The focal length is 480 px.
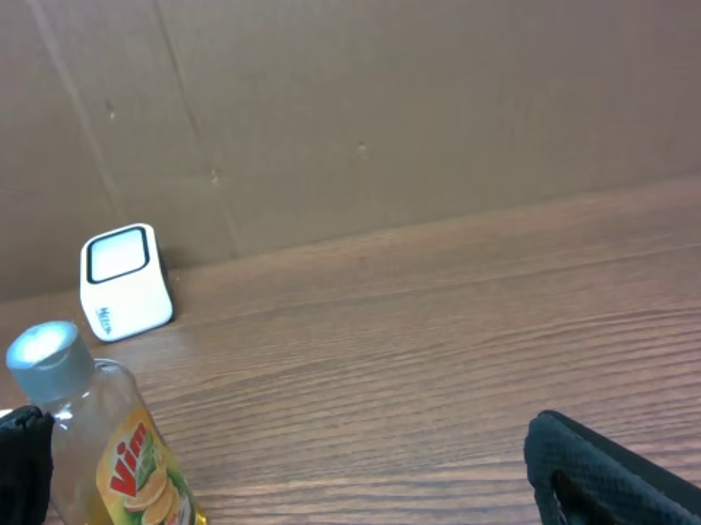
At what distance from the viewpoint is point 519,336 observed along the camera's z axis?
39.5 cm

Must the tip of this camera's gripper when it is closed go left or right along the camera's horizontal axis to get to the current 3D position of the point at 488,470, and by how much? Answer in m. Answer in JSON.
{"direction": "right", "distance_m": 0.092}

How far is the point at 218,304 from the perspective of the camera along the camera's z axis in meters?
0.537

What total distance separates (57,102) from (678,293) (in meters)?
0.678

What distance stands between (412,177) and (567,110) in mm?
189

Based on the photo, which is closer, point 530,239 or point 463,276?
point 463,276

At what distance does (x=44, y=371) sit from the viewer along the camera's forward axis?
188 millimetres

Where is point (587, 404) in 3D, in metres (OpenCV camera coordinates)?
(0.153, 0.092, 0.324)

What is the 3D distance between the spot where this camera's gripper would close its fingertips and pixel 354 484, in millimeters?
227

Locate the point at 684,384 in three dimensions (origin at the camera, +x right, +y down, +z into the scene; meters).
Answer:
(0.213, 0.078, 0.326)

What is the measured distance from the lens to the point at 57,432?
7.74 inches

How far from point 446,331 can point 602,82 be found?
0.359 m

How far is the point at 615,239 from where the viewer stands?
0.504 metres

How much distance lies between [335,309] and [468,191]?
0.252m

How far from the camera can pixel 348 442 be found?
0.328 m

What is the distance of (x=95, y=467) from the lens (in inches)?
8.04

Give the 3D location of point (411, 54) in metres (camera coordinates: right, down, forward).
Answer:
(0.067, -0.234, 0.538)

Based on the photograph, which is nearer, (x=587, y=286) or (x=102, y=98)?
(x=587, y=286)

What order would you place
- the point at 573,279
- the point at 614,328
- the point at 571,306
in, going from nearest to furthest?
the point at 614,328 < the point at 571,306 < the point at 573,279

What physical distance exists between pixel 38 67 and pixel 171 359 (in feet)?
1.289

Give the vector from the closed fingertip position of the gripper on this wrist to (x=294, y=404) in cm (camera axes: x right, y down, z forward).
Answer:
(-3.4, 7.7, 27.3)

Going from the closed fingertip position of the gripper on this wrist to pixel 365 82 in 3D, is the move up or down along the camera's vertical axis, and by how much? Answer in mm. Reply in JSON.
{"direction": "up", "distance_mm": 243}

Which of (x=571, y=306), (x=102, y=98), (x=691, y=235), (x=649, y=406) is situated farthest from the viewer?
(x=102, y=98)

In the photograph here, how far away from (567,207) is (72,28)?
0.617 meters

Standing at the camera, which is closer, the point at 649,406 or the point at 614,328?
the point at 649,406

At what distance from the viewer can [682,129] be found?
0.586m

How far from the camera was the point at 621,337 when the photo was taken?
37.5 cm
